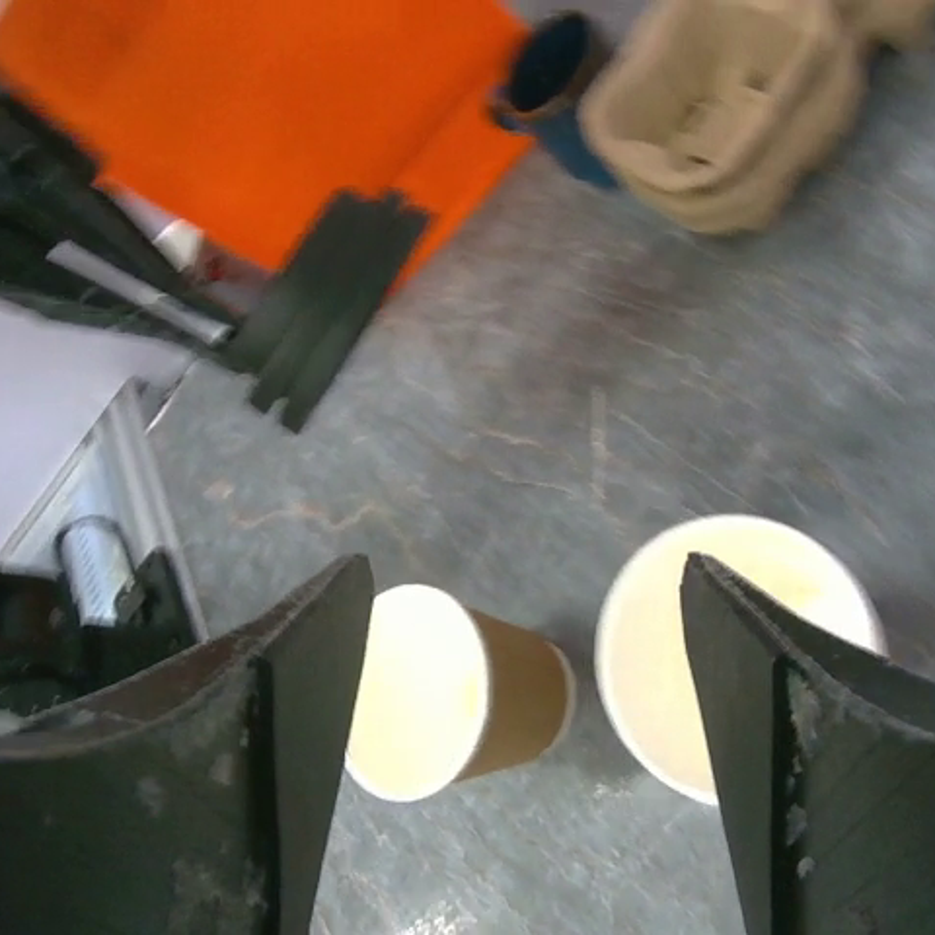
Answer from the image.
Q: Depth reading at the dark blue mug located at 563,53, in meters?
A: 0.416 meters
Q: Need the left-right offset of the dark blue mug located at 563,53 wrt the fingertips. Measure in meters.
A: Right: 0.020 meters
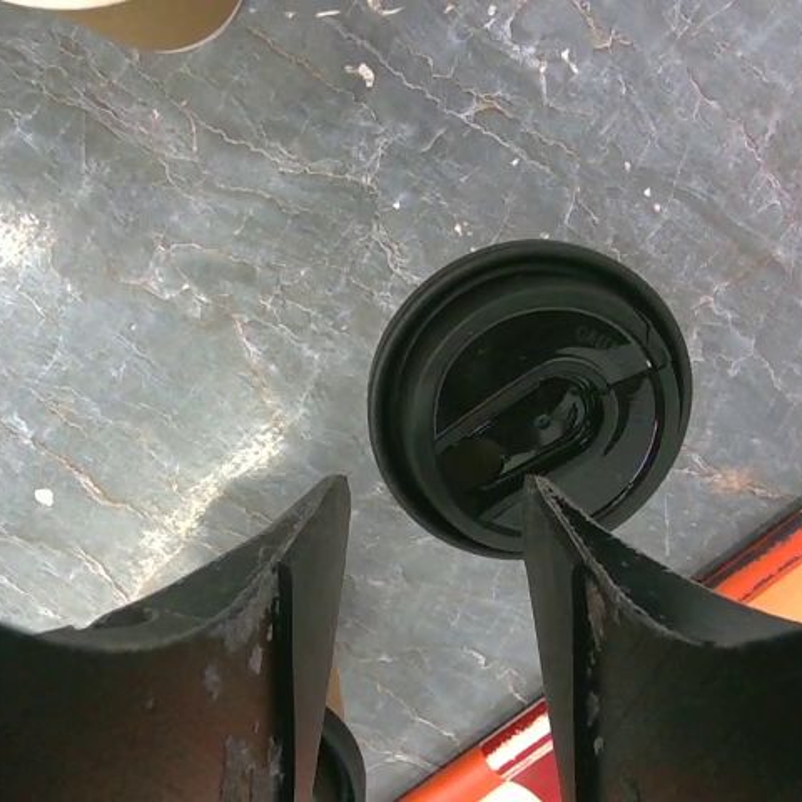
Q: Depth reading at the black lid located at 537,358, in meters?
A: 0.172 meters
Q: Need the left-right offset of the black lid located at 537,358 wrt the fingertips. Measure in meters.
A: Right: 0.027 meters
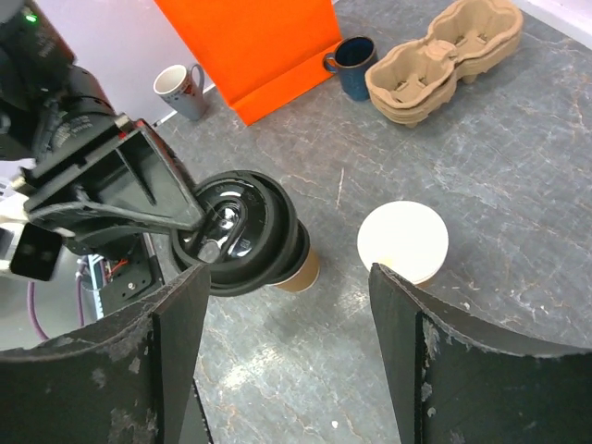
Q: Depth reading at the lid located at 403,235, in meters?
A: 0.368 meters
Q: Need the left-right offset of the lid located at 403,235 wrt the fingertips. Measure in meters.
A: Right: 0.114 meters
